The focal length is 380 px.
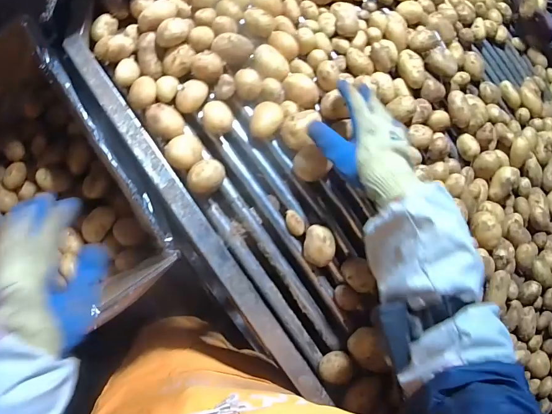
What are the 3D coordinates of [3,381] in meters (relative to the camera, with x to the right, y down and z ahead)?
(-0.206, 0.153, 0.229)

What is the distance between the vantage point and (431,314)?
360mm

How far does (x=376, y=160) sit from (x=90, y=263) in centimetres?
31.9

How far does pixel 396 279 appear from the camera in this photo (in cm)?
38.1

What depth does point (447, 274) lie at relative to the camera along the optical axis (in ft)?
1.16

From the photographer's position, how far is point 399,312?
1.218 feet

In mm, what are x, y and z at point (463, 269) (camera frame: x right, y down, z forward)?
(196, 66, 354)

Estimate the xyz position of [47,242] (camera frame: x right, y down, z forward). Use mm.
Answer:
(-202, 36, 298)

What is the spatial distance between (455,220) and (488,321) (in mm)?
111

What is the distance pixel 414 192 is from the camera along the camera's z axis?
0.38 metres

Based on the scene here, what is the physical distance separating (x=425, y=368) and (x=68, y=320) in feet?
1.10

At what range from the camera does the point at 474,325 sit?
31.8 cm

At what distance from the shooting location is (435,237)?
36.2cm

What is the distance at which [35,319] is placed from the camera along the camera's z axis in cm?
26.5

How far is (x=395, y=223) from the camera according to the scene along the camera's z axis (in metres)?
0.38
